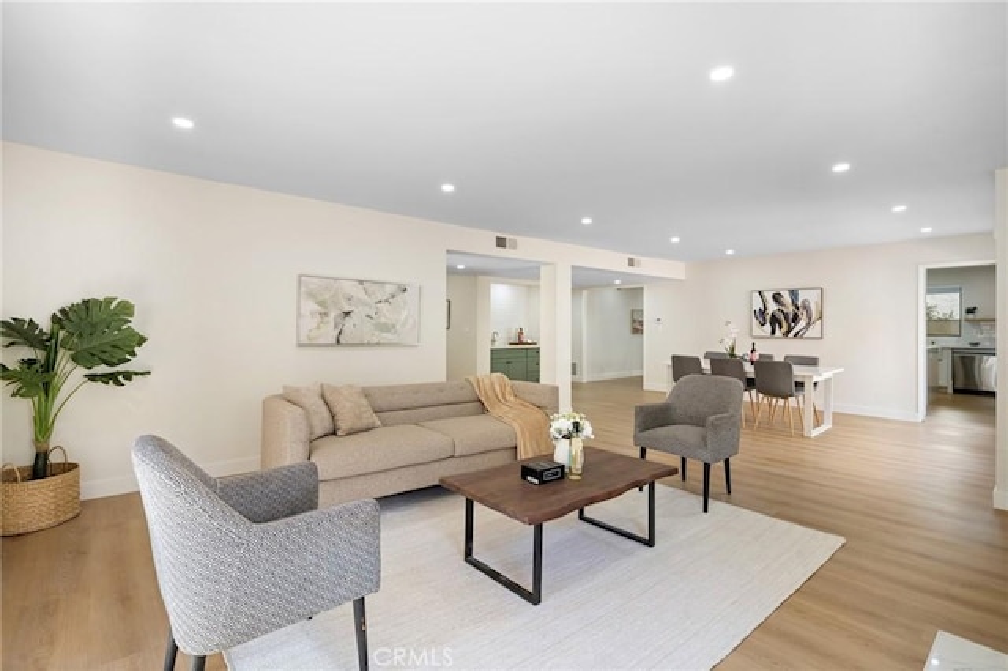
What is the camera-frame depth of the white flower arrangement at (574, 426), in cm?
264.6
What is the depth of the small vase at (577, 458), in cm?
261.7
